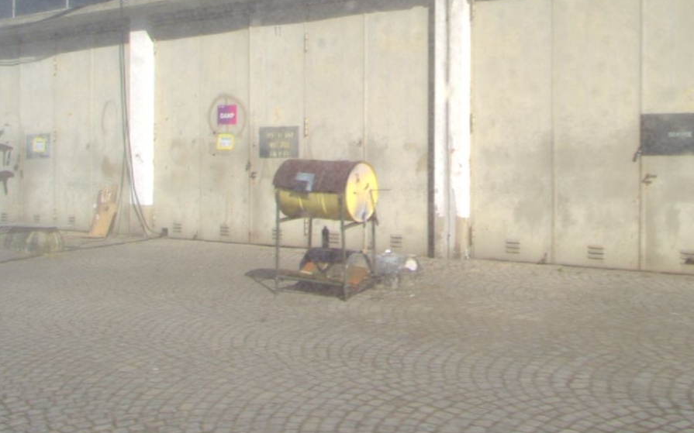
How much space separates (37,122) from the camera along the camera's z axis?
15.1 metres

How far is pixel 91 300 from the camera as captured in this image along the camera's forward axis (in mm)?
7776

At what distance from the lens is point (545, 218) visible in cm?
943

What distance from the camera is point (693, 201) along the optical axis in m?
8.43

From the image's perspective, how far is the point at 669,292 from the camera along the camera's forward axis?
25.4 feet

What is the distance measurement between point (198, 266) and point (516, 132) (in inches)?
174

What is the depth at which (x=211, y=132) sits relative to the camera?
41.2ft

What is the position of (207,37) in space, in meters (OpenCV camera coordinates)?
(-2.29, -2.84, 12.51)

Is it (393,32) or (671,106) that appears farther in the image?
(393,32)

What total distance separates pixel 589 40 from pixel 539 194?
6.29ft

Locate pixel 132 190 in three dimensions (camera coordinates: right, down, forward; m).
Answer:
(-3.73, -0.45, 13.49)

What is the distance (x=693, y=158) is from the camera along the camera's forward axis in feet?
27.6

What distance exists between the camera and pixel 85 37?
14214 millimetres

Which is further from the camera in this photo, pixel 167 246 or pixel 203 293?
pixel 167 246

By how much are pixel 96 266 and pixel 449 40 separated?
17.8 feet

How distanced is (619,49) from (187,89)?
7.21m

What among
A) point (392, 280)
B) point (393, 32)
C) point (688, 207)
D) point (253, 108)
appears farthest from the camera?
point (253, 108)

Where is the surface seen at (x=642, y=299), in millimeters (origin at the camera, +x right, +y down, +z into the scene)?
(2891, 774, 7382)

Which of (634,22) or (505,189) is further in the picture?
(505,189)

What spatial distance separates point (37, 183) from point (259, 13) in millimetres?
6230

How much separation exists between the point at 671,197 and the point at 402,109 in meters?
3.73

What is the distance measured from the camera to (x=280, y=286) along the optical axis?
8130mm

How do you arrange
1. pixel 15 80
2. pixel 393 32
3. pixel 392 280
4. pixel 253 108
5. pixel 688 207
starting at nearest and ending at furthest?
pixel 392 280
pixel 688 207
pixel 393 32
pixel 253 108
pixel 15 80
